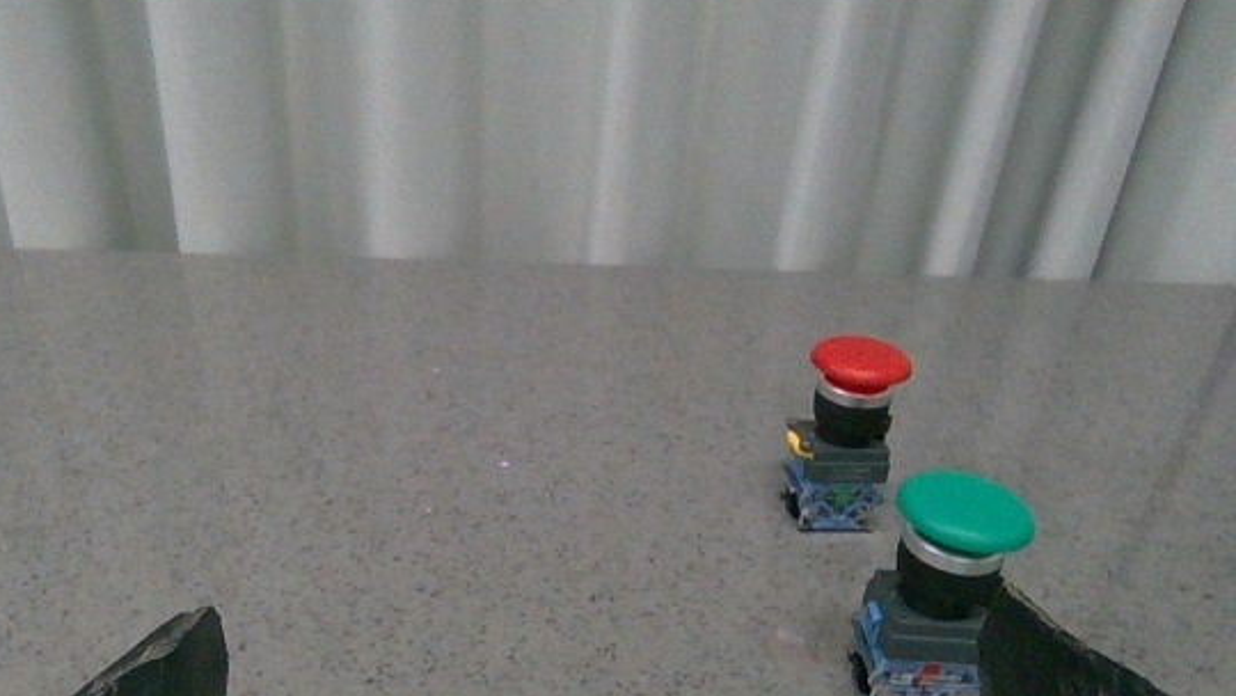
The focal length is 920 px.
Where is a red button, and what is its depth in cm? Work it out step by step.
Position in the image: (857, 365)
Edges: (815, 365), (912, 365)
Apparent span = 912 − 815 = 97 px
Physical span ≈ 3.6 cm
Depth = focal length × physical span / apparent span = 920 × 3.6 / 97 = 34.1 cm
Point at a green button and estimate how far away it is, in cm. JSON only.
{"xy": [957, 509], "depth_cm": 26.2}
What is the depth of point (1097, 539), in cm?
38.5
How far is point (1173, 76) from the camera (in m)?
0.62
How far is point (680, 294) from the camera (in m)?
0.64
